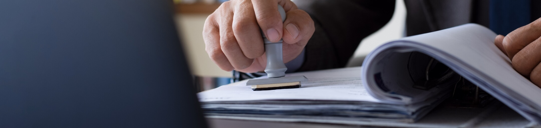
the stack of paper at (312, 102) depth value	339mm
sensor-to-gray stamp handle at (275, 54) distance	510mm
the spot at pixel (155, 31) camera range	211mm
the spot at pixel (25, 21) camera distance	235mm
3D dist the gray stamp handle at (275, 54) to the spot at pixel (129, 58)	306mm
